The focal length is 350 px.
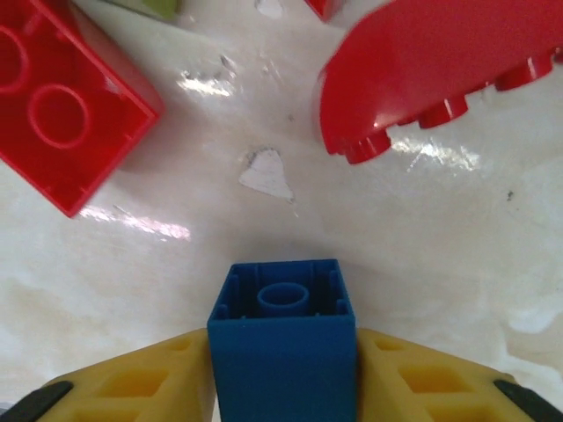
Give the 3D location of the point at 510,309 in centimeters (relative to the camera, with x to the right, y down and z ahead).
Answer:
(6.9, 2.8, 10.3)

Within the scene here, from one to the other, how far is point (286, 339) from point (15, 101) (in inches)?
3.25

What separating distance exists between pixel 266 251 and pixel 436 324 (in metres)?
0.06

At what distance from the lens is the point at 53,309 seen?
109mm

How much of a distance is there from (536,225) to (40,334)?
15.5 centimetres

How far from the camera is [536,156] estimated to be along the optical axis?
9.1 centimetres

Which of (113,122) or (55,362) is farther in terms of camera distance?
(55,362)

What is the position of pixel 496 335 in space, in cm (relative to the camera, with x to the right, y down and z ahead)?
(6.6, 3.7, 10.6)

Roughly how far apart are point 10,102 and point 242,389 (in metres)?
0.09

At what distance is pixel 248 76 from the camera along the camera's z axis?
89 millimetres

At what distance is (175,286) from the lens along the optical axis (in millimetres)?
105

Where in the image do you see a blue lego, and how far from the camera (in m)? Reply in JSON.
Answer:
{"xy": [281, 344], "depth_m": 0.078}

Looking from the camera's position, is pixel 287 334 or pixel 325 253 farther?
pixel 325 253

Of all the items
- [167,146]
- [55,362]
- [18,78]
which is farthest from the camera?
[55,362]

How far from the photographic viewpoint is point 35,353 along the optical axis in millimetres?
113

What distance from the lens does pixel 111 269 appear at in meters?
0.10

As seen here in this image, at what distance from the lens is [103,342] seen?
0.11 metres

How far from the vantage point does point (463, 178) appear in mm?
94
